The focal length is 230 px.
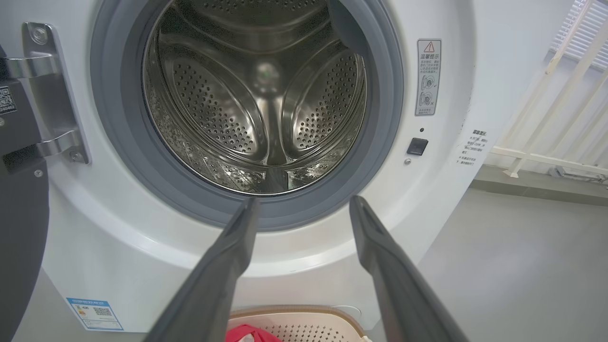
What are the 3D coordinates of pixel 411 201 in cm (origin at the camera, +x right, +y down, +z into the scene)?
(14.9, 5.1, 32.1)

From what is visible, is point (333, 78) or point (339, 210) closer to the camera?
point (339, 210)

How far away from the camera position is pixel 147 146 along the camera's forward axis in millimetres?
274

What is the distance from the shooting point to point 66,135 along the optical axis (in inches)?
8.86

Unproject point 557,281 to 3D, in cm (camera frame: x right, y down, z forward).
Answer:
(86.0, 39.8, 73.1)

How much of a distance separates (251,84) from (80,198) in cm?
39.8

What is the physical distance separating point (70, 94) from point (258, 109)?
40.7 cm

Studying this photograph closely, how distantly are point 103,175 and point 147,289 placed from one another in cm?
20.1

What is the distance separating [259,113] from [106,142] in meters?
0.388

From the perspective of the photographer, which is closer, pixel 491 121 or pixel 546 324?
pixel 491 121

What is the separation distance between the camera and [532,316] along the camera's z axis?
60.7 centimetres

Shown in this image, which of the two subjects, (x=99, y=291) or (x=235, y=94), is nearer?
(x=99, y=291)

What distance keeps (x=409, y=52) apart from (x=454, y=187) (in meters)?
0.189

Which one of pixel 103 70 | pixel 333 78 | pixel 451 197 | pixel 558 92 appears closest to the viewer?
pixel 103 70

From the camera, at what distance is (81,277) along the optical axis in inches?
12.85

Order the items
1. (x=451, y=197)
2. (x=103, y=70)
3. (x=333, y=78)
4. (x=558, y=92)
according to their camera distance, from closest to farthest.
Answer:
(x=103, y=70) → (x=451, y=197) → (x=333, y=78) → (x=558, y=92)

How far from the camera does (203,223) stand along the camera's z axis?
1.051ft

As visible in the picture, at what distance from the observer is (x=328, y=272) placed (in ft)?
1.214

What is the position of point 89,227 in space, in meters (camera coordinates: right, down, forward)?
(-0.270, 0.079, 0.280)

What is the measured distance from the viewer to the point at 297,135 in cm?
59.8

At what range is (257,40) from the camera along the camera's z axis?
46.4 centimetres

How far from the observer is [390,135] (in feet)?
0.903

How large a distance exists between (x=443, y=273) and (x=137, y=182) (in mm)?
826
